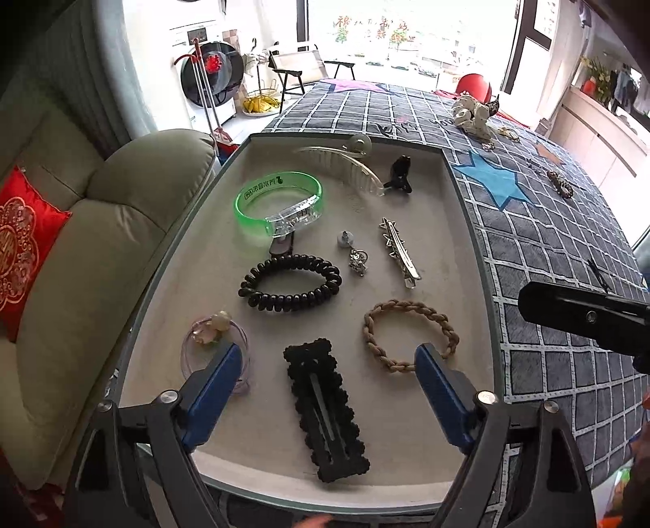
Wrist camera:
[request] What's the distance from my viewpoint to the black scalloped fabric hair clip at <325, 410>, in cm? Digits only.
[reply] 12.3
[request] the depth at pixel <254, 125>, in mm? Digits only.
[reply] 1517
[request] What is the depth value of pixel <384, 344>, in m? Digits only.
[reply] 0.147
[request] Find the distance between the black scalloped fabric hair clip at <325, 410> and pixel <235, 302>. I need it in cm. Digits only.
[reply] 9.0
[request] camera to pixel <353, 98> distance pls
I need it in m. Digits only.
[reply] 0.398
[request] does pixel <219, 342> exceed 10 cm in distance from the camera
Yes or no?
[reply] yes
